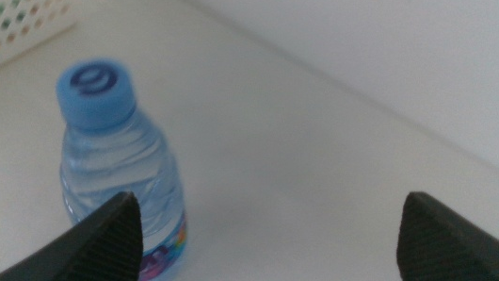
The approach-axis offset between the TCP and the blue cap seen at [95, 96] is 8.4 centimetres.
Right now, the bottle seen at [122, 172] is 12.7 centimetres from the gripper tips.
Taken left-right from the claw, the blue cap seen at [95, 96] is located 7.6 centimetres to the left.
From the hand camera's perspective, the blue cap seen at [95, 96] is offset from the gripper centerline by 0.9 centimetres up.
